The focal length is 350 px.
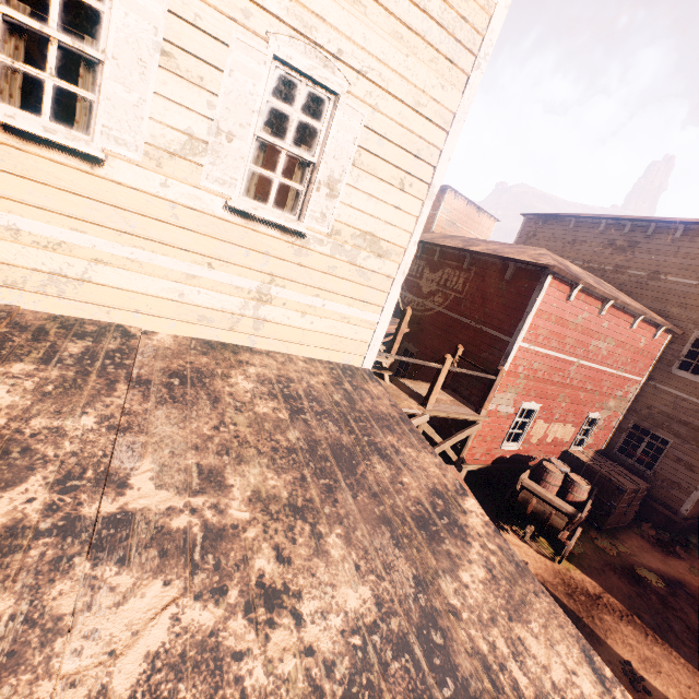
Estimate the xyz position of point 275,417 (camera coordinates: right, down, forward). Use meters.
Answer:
(-0.70, 0.65, 3.31)

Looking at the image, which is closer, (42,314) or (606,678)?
(606,678)

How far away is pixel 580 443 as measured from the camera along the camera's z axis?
44.6ft

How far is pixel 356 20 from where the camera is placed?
141 inches

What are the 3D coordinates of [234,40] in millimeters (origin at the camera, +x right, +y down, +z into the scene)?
(-1061, -2840, 3217)

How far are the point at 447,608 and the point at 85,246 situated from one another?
4273mm

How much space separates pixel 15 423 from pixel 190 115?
2985mm

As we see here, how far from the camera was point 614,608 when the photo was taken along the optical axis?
8.47m

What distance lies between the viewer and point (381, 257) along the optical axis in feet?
15.5

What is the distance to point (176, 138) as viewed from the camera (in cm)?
335

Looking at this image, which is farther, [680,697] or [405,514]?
[680,697]

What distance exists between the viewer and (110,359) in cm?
313

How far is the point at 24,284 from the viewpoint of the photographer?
10.8 ft

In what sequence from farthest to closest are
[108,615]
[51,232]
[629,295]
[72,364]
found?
1. [629,295]
2. [51,232]
3. [72,364]
4. [108,615]

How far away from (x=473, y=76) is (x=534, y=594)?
5457 mm

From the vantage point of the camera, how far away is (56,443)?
7.21 feet

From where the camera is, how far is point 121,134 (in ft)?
10.3

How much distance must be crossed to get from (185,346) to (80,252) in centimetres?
129

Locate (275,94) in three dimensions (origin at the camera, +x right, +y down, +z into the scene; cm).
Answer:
(-193, -667, 914)

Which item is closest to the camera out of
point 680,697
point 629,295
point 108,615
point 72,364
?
point 108,615

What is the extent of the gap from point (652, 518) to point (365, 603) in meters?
16.5

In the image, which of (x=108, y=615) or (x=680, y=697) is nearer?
(x=108, y=615)

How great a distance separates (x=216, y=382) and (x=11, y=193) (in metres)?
2.36
